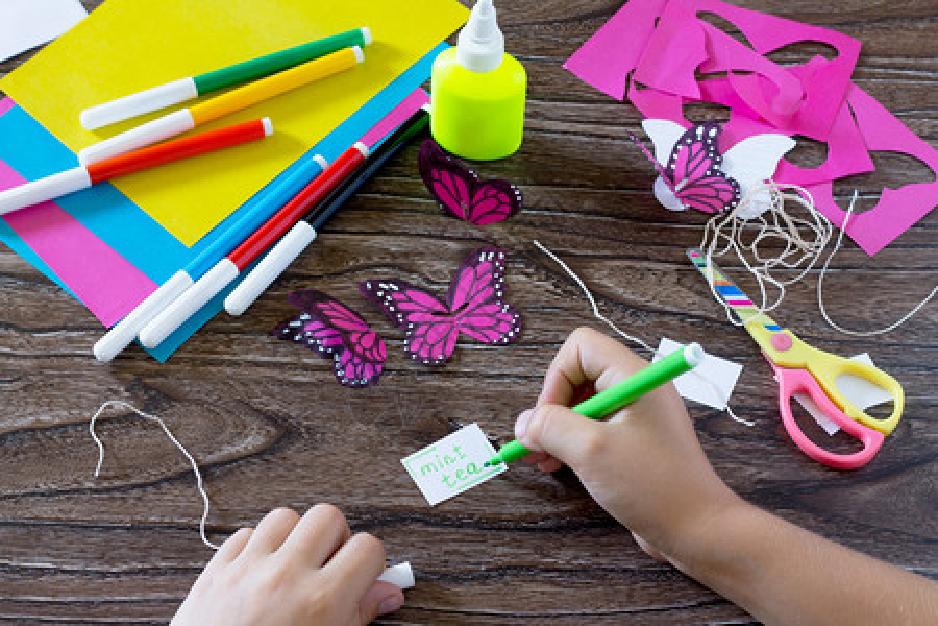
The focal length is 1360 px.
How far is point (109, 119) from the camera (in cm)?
65.5
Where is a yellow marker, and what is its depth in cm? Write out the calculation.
Position in the image: (221, 105)
Opposite edges: (80, 159), (361, 53)
Size in the image = √((361 - 80)² + (159 - 53)²) = 300 px
Physical size ≈ 14.6 cm
Distance = focal length · physical size / size in the image = 1360 · 14.6 / 300 = 66.2 cm
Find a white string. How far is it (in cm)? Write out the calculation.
Position in the image: (636, 339)
Opposite edges: (534, 245), (753, 424)
Size in the image = √((753 - 534)² + (424 - 245)²) = 283 px
Physical size ≈ 12.7 cm
Distance = focal length · physical size / size in the image = 1360 · 12.7 / 283 = 61.0 cm
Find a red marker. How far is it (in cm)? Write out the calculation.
Position in the image: (251, 249)
Opposite edges: (142, 343), (365, 147)
Size in the image = √((365 - 142)² + (343 - 147)²) = 297 px
Physical size ≈ 13.5 cm
Distance = focal length · physical size / size in the image = 1360 · 13.5 / 297 = 61.8 cm
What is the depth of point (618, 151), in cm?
66.4
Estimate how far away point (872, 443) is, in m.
0.580
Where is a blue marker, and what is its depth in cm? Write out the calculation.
Position in the image: (207, 257)
Opposite edges: (96, 357), (322, 157)
Size in the image = √((322 - 96)² + (357 - 157)²) = 302 px
Physical size ≈ 13.7 cm
Distance = focal length · physical size / size in the image = 1360 · 13.7 / 302 = 61.7 cm
